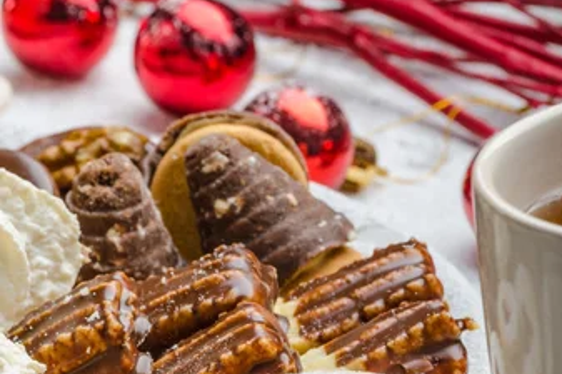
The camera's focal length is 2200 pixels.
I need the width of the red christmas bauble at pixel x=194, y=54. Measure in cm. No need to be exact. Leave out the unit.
3
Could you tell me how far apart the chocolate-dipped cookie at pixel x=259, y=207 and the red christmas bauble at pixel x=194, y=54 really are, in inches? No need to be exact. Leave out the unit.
6
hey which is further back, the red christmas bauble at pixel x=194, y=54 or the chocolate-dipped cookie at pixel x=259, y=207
red christmas bauble
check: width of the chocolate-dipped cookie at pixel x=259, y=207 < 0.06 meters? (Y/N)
Y
